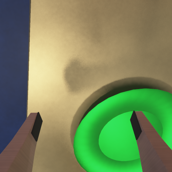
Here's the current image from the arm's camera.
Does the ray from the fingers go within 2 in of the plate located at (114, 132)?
No.
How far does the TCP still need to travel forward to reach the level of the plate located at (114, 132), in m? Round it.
0.04 m.
